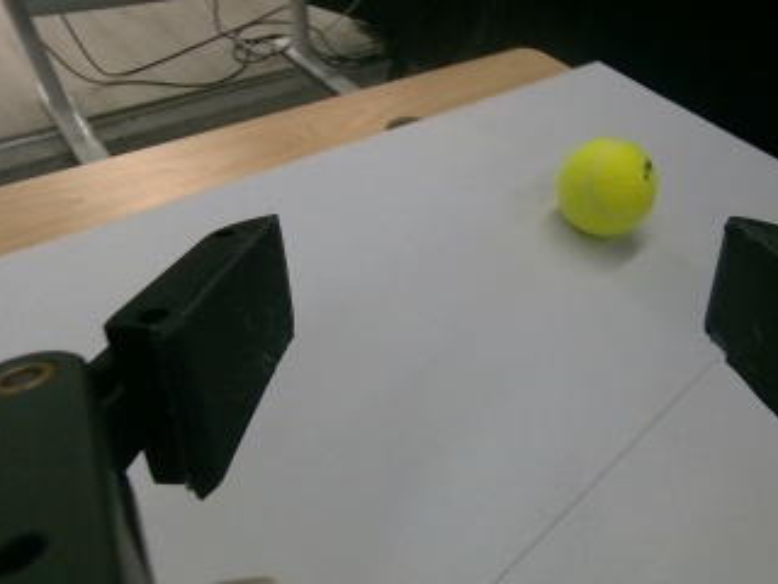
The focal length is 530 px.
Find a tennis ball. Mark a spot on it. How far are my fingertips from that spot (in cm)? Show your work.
Where the fingertips would meet: at (489, 269), depth ~ 10.8 cm
Tennis ball: at (609, 171), depth ~ 33.6 cm
Forward = object depth - fingertip depth = 33.6 - 10.8 = 22.8 cm
Right of the fingertips ~ 8.6 cm
Down from the fingertips ~ -7.2 cm
Total distance = sqrt(forward**2 + right**2 + down**2) = sqrt(22.8**2 + 8.6**2 + (-7.2)**2) = 25.4 cm
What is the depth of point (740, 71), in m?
1.04
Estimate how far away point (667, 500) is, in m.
0.25
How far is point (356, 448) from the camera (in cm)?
24.8
